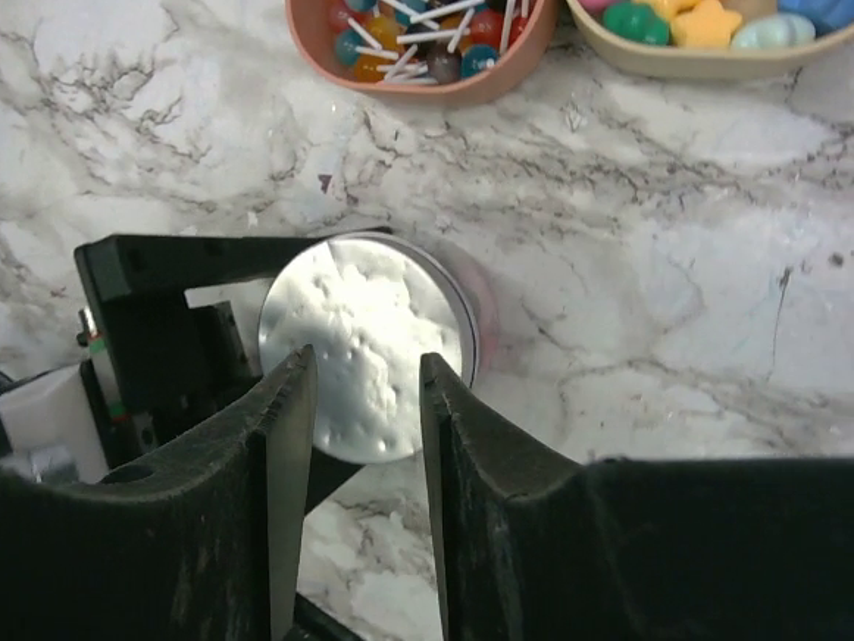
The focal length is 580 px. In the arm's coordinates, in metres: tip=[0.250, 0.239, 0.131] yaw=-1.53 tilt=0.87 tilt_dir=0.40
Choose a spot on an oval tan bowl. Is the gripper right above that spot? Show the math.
Oval tan bowl: pixel (653, 61)
Spot straight below the gripper: (426, 341)
Error right in the image ≈ 0.069 m
Error up in the image ≈ 0.092 m
Image right, in the arm's axes = (cos(yaw), sin(yaw)) = (cos(-1.53), sin(-1.53)) = (0.041, -0.999)
Image up, in the arm's axes = (-sin(yaw), cos(yaw)) = (0.999, 0.041)
Move = error right × image right + error up × image up = 0.069 × (0.041, -0.999) + 0.092 × (0.999, 0.041) = (0.095, -0.065) m
New position = tip + move = (0.250, 0.239) + (0.095, -0.065) = (0.345, 0.174) m
Length of the move = √(0.095² + (-0.065)²) = 0.115 m
Lined up (within 0.02 m)? 0.115 ≥ 0.02, so no
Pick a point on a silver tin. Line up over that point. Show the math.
Silver tin: pixel (362, 296)
Spot straight below the gripper: (426, 341)
Error right in the image ≈ -0.023 m
Error up in the image ≈ 0.015 m
Image right, in the arm's axes = (cos(yaw), sin(yaw)) = (cos(-1.53), sin(-1.53)) = (0.041, -0.999)
Image up, in the arm's axes = (-sin(yaw), cos(yaw)) = (0.999, 0.041)
Move = error right × image right + error up × image up = -0.023 × (0.041, -0.999) + 0.015 × (0.999, 0.041) = (0.014, 0.024) m
New position = tip + move = (0.250, 0.239) + (0.014, 0.024) = (0.264, 0.263) m
Length of the move = √(0.014² + 0.024²) = 0.028 m
Already lined up (within 0.02 m)? 0.028 ≥ 0.02, so no
